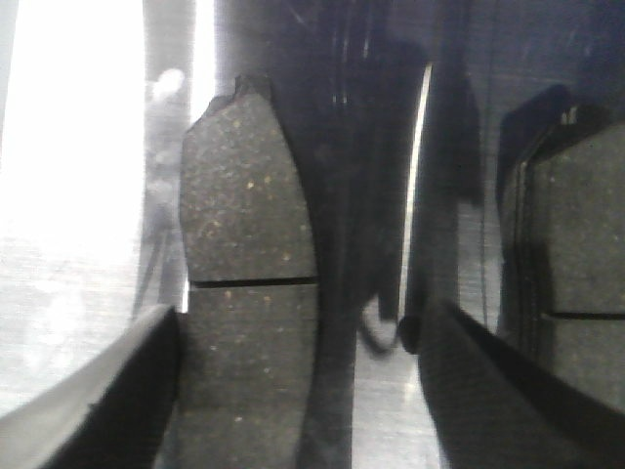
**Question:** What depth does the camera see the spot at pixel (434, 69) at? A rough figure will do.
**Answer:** about 139 millimeters

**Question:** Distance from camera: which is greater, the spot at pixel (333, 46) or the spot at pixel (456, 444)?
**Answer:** the spot at pixel (333, 46)

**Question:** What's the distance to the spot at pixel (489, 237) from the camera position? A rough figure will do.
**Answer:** about 135 millimeters

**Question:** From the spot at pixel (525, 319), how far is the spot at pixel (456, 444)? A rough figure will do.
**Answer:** about 40 millimeters

